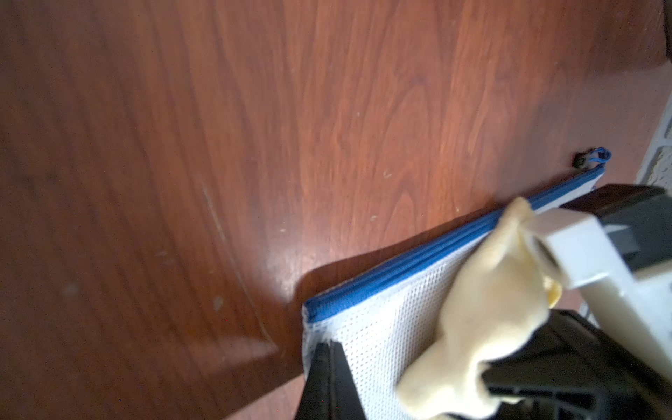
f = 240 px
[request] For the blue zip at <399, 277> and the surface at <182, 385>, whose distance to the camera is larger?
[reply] The blue zip at <399, 277>
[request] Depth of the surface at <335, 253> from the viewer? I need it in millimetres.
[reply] 87mm
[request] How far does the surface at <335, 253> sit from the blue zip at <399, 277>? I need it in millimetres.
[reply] 34mm
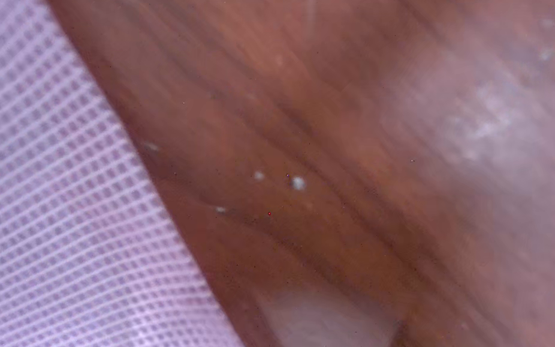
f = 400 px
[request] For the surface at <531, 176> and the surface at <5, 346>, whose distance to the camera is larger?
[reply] The surface at <5, 346>
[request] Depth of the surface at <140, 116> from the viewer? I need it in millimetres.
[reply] 78mm
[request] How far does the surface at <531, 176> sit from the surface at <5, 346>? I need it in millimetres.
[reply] 131mm
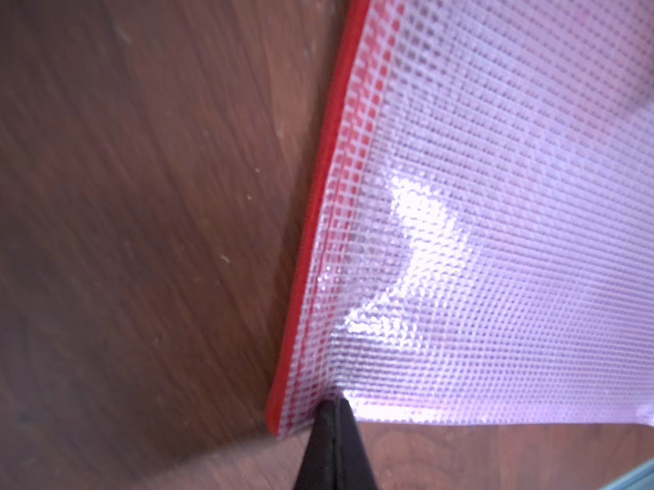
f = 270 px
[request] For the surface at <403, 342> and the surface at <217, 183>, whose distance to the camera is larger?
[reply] The surface at <403, 342>
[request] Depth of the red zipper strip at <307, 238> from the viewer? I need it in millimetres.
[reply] 74mm
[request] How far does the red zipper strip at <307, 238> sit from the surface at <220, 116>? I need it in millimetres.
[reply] 33mm
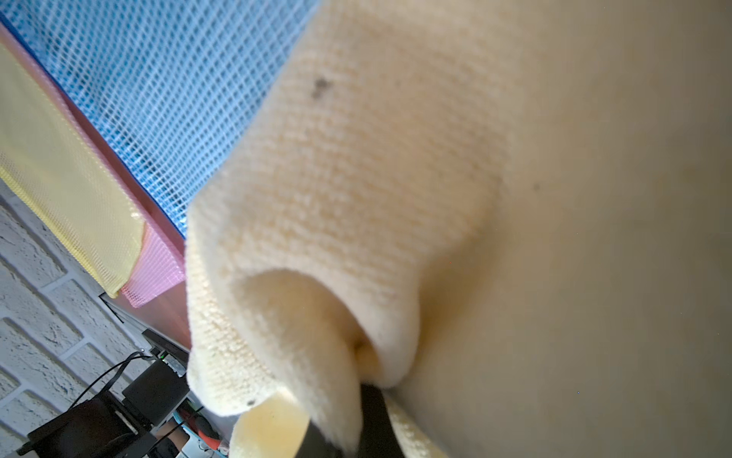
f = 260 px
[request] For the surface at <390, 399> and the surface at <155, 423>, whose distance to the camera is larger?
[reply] The surface at <155, 423>
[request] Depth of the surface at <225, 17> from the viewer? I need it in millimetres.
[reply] 66mm
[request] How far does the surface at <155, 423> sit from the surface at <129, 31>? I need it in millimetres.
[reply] 437mm
